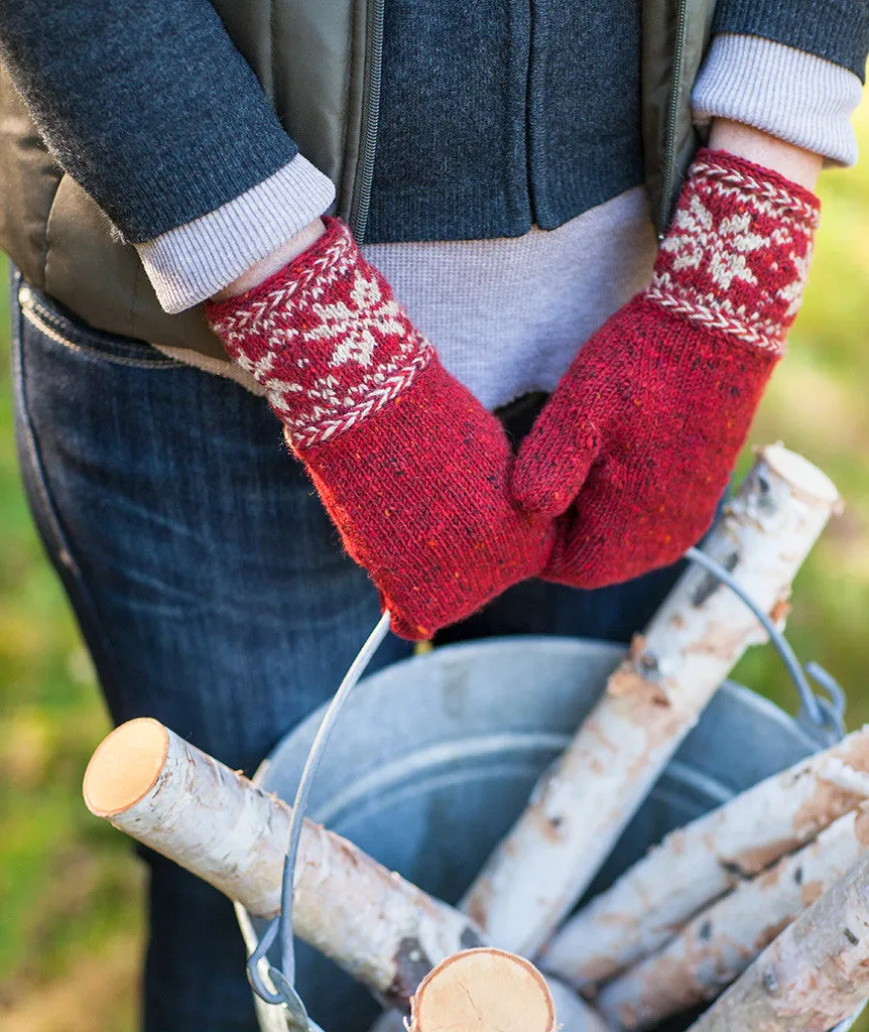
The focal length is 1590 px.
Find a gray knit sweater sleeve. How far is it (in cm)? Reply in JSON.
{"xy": [780, 94], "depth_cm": 85.3}
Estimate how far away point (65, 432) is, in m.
0.933
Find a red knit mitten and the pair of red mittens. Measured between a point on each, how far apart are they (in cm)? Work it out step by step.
Red knit mitten: at (670, 380), depth ≈ 86.7 cm
Pair of red mittens: at (587, 435), depth ≈ 85.1 cm
Offset in the image plane ≈ 5.7 cm
Depth offset = 86.7 − 85.1 = 1.6 cm
Distance = √(offset in the image plane² + depth offset²) = √(5.7² + 1.6²) = 5.9 cm
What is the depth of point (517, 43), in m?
0.815
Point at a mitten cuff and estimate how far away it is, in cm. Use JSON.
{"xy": [737, 251], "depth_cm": 84.9}
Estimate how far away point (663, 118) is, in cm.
87.2
